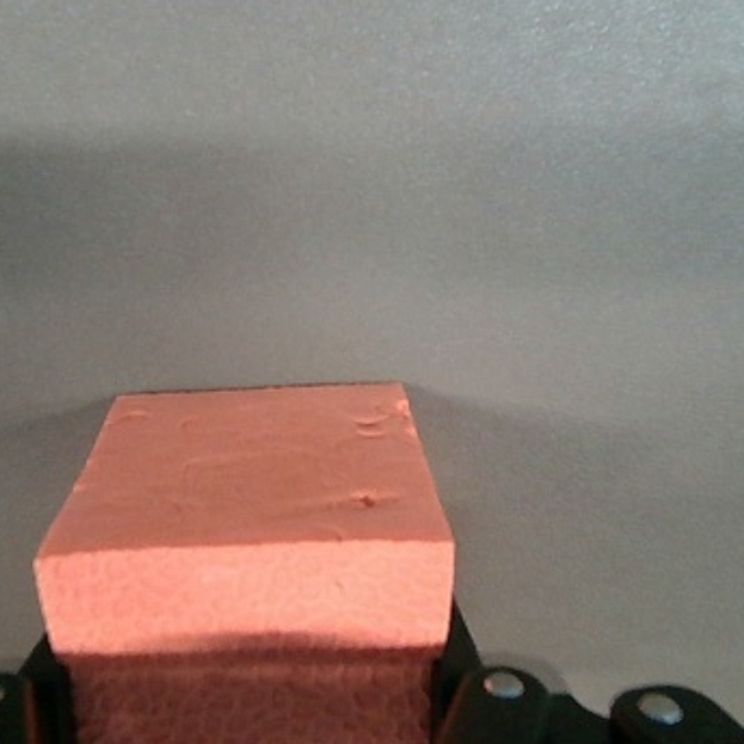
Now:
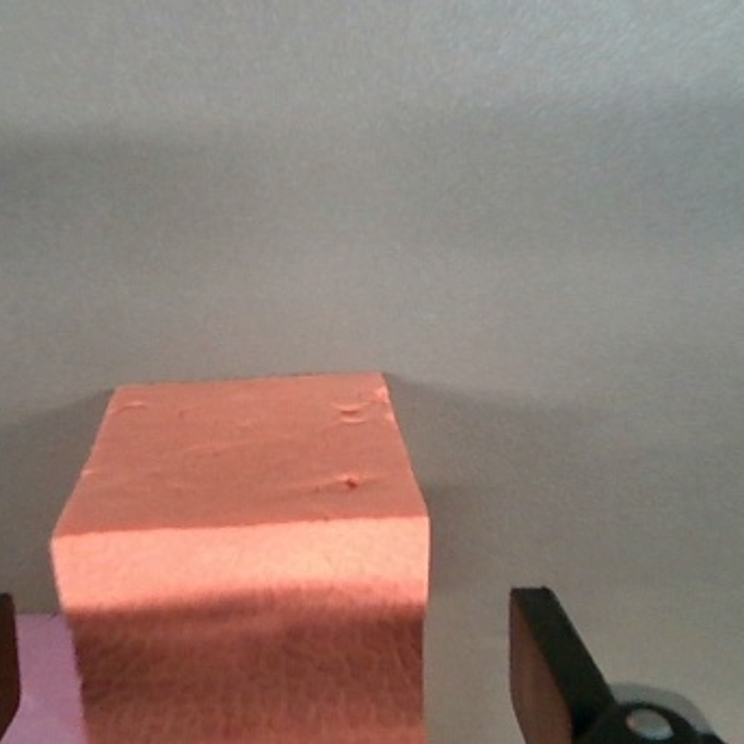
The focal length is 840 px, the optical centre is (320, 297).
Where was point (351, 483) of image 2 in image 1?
moved
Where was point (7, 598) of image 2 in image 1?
on the gripper
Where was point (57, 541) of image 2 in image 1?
moved
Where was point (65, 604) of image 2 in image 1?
moved
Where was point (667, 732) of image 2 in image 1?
on the gripper
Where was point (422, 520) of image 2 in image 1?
moved
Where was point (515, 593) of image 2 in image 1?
on the gripper
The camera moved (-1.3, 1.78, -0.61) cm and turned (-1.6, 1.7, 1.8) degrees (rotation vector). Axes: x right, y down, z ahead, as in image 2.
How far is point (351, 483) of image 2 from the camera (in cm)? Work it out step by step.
In image 1: it moved, so can't triangulate
Depth by eye ≈ 14.0 cm
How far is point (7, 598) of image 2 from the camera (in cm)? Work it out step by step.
In image 1: it moves with the camera, so can't triangulate
Depth by eye ≈ 14.4 cm
